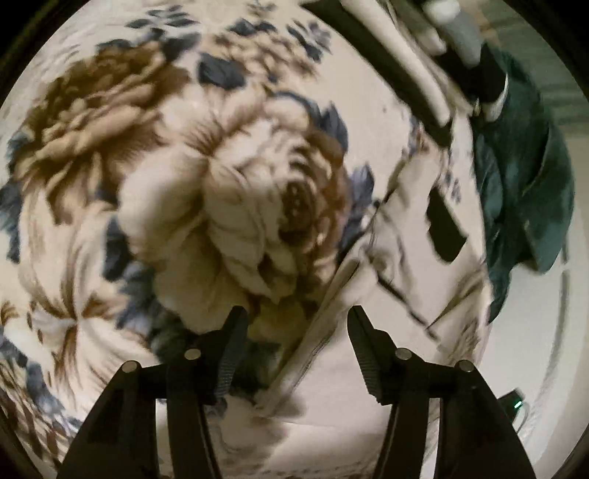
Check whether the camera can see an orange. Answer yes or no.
No
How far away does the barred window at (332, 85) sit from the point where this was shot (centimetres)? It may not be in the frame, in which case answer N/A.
N/A
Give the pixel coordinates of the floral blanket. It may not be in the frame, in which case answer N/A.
(183, 165)
